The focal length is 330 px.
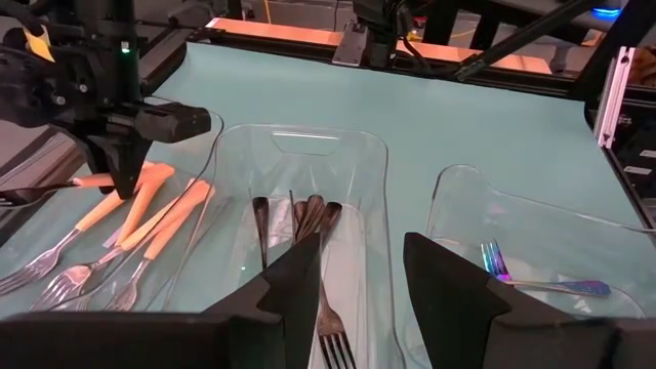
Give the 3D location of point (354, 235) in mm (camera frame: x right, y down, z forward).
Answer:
(27, 55, 385)

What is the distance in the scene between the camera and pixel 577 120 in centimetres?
54.9

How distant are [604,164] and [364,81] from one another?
0.393 metres

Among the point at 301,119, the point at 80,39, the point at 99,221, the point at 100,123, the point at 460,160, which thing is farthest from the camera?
the point at 301,119

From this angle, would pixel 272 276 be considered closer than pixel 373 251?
Yes

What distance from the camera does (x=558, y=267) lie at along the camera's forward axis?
1.206ft

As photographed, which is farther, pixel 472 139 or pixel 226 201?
pixel 472 139

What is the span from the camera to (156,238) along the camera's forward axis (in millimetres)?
357

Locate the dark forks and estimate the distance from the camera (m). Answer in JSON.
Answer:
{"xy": [308, 221], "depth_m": 0.386}

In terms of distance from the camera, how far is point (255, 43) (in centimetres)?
65.2

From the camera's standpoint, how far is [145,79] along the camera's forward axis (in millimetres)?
536

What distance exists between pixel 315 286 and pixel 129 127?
258 mm

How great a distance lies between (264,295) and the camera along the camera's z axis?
64 millimetres

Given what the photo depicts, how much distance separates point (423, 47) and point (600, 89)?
1.012 ft

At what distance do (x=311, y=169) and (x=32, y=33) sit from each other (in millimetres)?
277

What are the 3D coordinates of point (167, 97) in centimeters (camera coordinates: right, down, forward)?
(-26.9, -14.8, 54.2)

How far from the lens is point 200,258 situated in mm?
355

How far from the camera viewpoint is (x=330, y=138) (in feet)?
1.275
